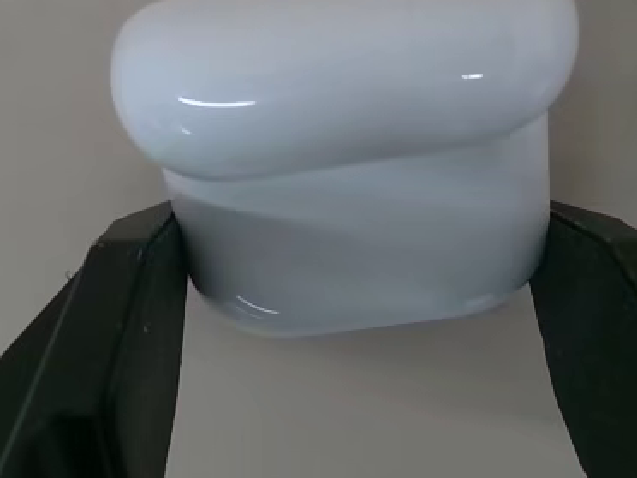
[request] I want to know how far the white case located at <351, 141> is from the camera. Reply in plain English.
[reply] From where the picture was taken, the white case located at <351, 141> is about 7.4 centimeters away.
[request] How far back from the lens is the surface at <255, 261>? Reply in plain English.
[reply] The image puts the surface at <255, 261> at a depth of 8.9 centimeters.
